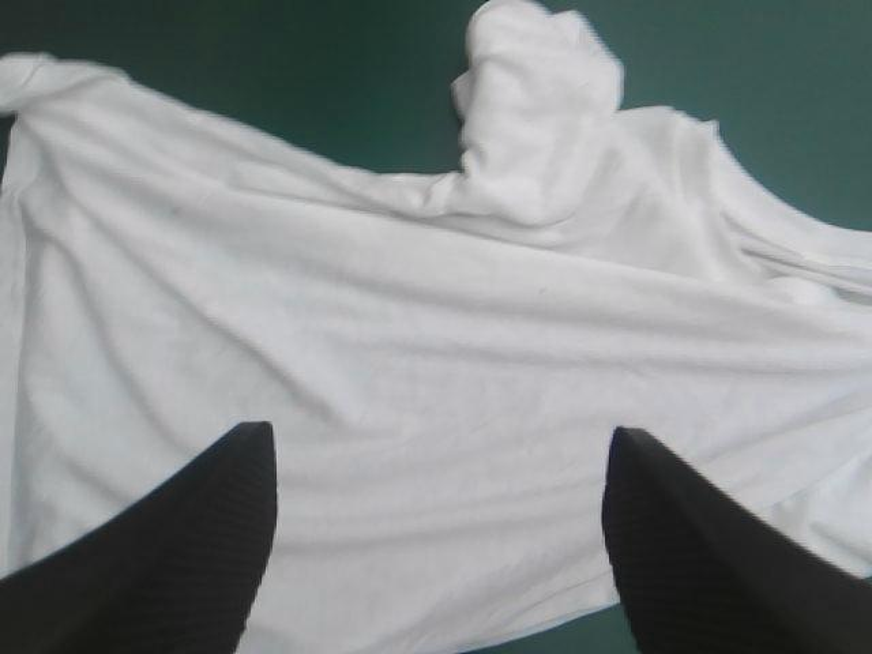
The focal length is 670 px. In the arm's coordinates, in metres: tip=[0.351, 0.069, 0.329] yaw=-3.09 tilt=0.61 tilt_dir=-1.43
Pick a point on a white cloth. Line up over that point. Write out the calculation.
White cloth: at (443, 339)
Going straight down, the gripper lands at: (460, 467)
Error right in the image ~ -0.010 m
Error up in the image ~ 0.068 m
Image right, in the arm's axes = (cos(yaw), sin(yaw)) = (cos(-3.09), sin(-3.09)) = (-0.999, -0.052)
Image up, in the arm's axes = (-sin(yaw), cos(yaw)) = (0.052, -0.999)
Move = error right * image right + error up * image up = -0.010 * (-0.999, -0.052) + 0.068 * (0.052, -0.999) = (0.014, -0.067) m
New position = tip + move = (0.351, 0.069) + (0.014, -0.067) = (0.365, 0.002) m
Distance to move = sqrt(0.014**2 + (-0.067)**2) = 0.068 m
Lined up before moving (within 0.02 m)? 0.068 >= 0.02, so no
